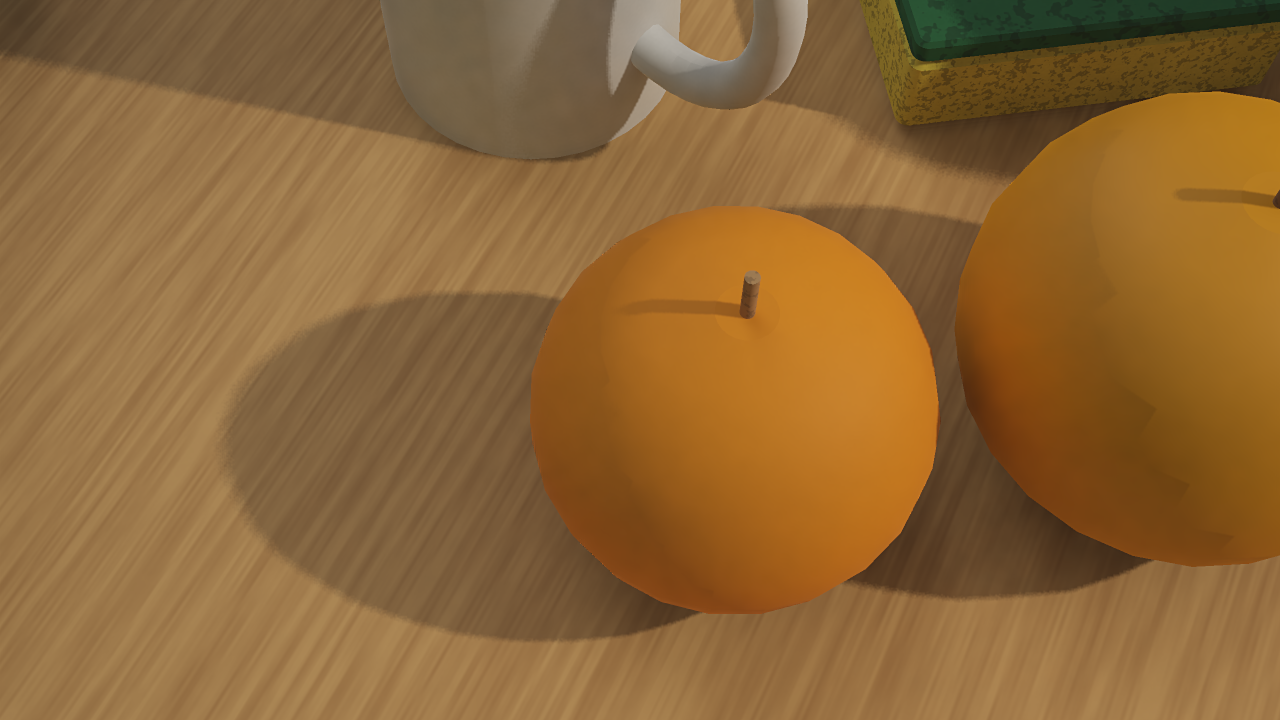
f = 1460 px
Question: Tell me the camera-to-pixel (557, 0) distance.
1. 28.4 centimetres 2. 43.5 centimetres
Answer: 1

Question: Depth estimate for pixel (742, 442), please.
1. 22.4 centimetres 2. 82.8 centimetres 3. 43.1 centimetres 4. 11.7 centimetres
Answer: 1

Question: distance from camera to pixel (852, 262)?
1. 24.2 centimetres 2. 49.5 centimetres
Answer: 1

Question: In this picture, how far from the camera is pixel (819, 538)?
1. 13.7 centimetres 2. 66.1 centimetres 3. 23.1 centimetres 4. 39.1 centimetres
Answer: 3

